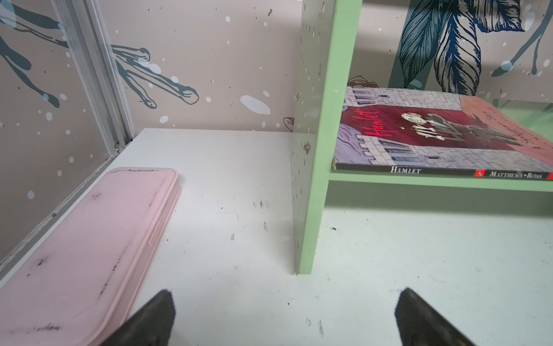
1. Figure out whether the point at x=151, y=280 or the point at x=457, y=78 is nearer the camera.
Closer: the point at x=151, y=280
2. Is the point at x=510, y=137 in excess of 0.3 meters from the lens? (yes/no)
No.
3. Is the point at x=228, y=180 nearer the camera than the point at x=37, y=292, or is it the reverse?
The point at x=37, y=292.
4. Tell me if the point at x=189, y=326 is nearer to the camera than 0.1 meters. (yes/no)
No.
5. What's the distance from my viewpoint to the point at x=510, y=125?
Depth: 0.205 meters.
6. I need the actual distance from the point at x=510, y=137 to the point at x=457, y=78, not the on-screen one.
My estimate is 0.375 meters.
